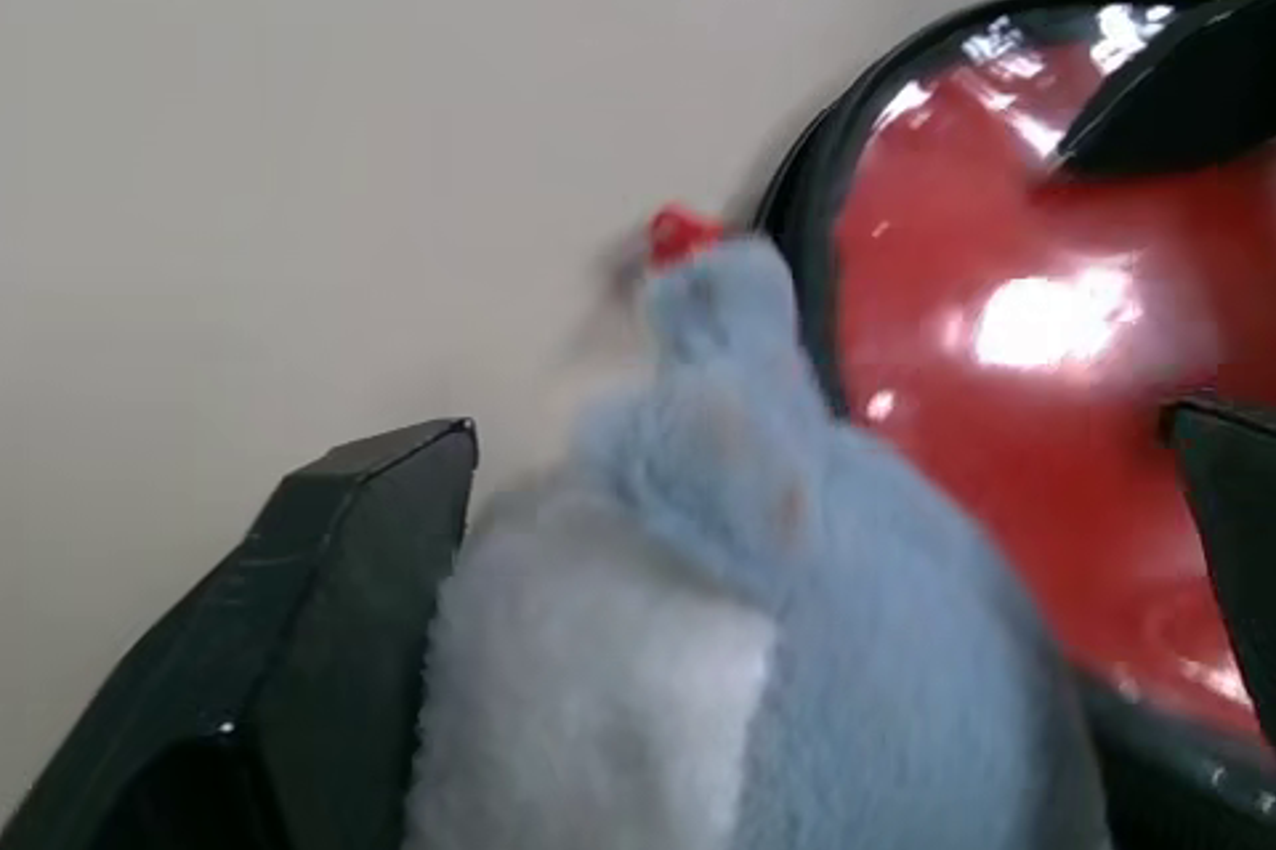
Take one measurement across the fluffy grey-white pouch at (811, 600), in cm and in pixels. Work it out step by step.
Actual span ≈ 5.0 cm
Endpoints: (456, 561), (1043, 626)
Span in pixels = √((1043 - 456)² + (626 - 561)²) = 591 px
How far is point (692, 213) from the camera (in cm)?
17.1
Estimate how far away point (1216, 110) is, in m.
0.176
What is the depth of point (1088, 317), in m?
0.166
